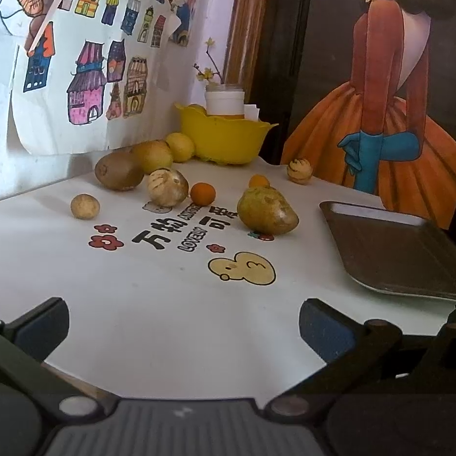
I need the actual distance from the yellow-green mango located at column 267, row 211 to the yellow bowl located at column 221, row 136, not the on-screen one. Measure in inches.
12.8 in.

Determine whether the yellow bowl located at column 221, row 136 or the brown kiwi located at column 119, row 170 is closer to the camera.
The brown kiwi.

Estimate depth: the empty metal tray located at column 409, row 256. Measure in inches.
15.9 in.

